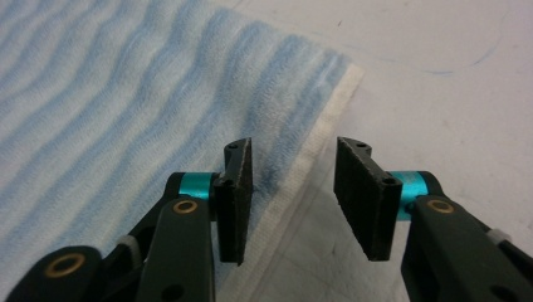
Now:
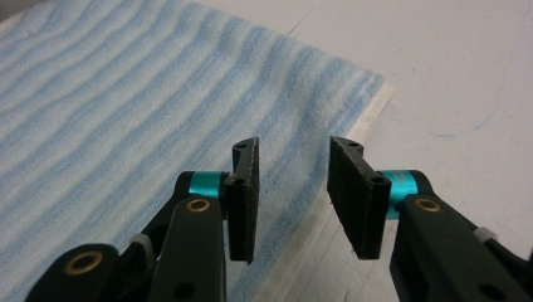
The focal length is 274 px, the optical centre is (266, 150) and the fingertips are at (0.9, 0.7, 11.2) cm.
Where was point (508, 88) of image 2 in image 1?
[514, 16]
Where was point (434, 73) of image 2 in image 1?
[429, 6]
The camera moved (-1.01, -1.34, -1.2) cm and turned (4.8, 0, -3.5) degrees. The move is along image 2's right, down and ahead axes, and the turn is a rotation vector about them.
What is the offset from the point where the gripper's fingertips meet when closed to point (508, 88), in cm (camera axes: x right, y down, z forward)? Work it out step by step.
Same point in image 1: (514, 16)
Lens distortion: small
Corrected for the turn = (514, 16) rotated by (-4.8, 0, 3.5) degrees = (512, 58)
Disparity in y = 58 - 88 = -30 px
Pixels from centre = 58 - 150 = -92 px
Depth = (focal length · move down - pixels from centre · move ahead) / disparity = (274 · (-1.34) - (-92) · (-1.2)) / (-30) = (-367.16 - 110.4) / (-30) = -477.56 / (-30) = 15.9 cm
Right of the camera ≈ 14.2 cm
Down from the camera ≈ -3.6 cm
From the fingertips = (right, down, depth) - fingertips = (14.2, -3.6, 15.9) - (0.9, 0.7, 11.2) = (13.3, -4.3, 4.7) cm
Between the fingers? no
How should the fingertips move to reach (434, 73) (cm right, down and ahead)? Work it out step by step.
Same point in image 1: (429, 6)
Lens distortion: small
Corrected for the turn = (429, 6) rotated by (-4.8, 0, 3.5) degrees = (430, 44)
Disparity in y = 44 - 73 = -29 px
Pixels from centre = 44 - 150 = -106 px
Depth = (focal length · move down - pixels from centre · move ahead) / disparity = (274 · (-1.34) - (-106) · (-1.2)) / (-29) = (-367.16 - 127.2) / (-29) = -494.36 / (-29) = 17.0 cm
Right of the camera = (x - centre x) · depth / focal length = (434 - 266) · 17.0 / 274 = 10.4 cm
Down from the camera = (y - centre y) · depth / focal length = (73 - 150) · 17.0 / 274 = -4.8 cm
From the fingertips = (right, down, depth) - fingertips = (10.4, -4.8, 17.0) - (0.9, 0.7, 11.2) = (9.5, -5.5, 5.8) cm
Between the fingers? no
